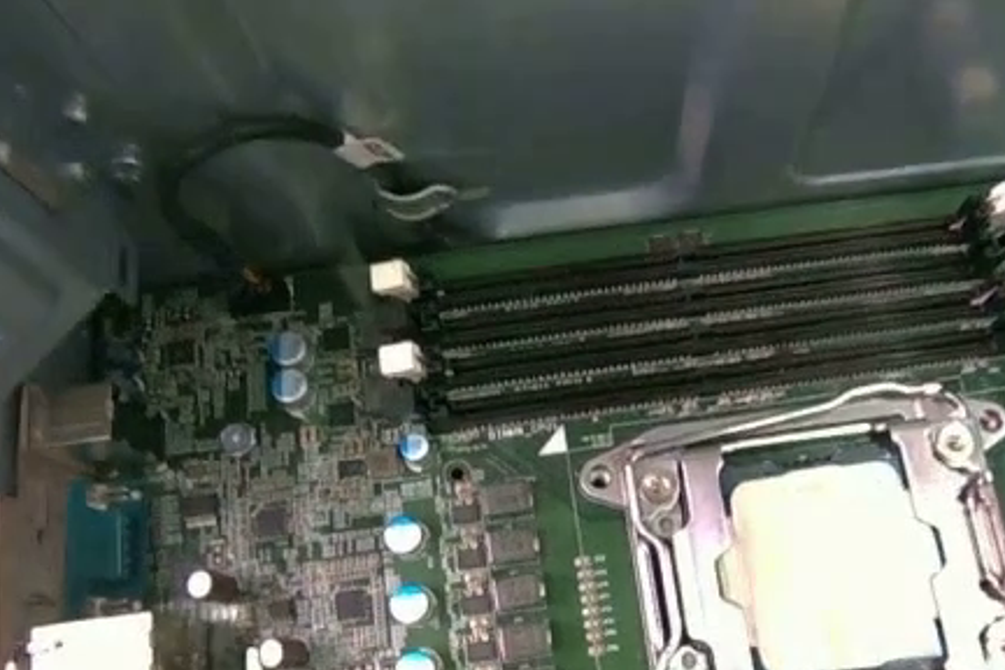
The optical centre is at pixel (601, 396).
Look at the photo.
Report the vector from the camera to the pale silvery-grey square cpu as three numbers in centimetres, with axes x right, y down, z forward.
(4.9, 3.7, 20.1)
